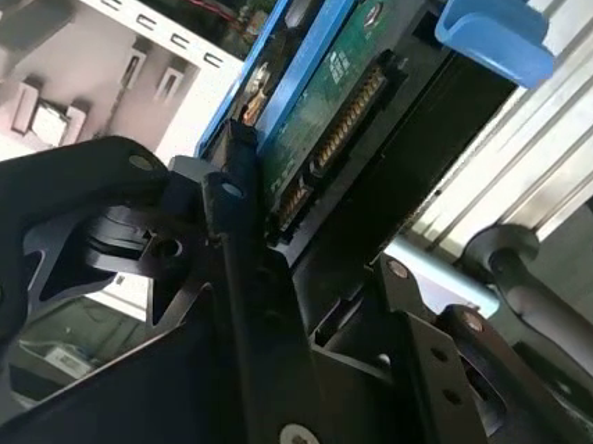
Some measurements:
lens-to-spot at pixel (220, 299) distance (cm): 8.5
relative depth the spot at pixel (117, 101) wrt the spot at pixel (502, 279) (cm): -9.7
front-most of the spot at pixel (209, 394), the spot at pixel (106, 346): spot at pixel (209, 394)
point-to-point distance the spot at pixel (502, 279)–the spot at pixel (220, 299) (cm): 57.2
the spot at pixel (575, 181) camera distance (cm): 58.8
